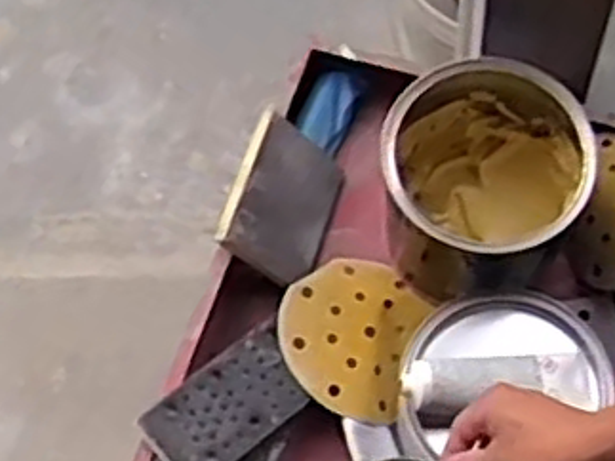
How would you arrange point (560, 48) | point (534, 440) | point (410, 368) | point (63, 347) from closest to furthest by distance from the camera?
point (534, 440) → point (410, 368) → point (560, 48) → point (63, 347)

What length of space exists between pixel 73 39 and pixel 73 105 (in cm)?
12.0

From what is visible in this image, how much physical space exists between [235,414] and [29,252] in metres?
0.937

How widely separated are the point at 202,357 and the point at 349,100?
0.249 metres

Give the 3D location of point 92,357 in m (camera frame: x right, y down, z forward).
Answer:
(-0.309, 0.182, 1.622)

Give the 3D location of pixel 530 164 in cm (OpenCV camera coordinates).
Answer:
(17.9, -5.3, 88.8)

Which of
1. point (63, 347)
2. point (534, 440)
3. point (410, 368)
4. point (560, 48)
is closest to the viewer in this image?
point (534, 440)

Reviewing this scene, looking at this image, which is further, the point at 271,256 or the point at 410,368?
the point at 271,256

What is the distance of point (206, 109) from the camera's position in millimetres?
1745

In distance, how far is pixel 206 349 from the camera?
0.874 meters

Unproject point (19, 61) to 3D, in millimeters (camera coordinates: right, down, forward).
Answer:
(-448, -263, 1761)

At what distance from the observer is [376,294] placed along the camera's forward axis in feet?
2.945

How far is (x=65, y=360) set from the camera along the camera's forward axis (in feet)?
5.320

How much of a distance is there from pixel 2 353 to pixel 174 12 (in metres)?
0.592

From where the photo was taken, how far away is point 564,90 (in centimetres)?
81.4

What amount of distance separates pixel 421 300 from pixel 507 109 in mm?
168

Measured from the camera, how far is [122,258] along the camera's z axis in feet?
5.465

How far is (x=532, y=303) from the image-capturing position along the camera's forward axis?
0.819 m

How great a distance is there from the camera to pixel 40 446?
1.574 m

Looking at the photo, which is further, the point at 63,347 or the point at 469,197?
the point at 63,347

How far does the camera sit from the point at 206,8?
1.788 metres

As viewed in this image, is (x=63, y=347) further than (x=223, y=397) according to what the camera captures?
Yes

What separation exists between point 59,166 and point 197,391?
94.1cm
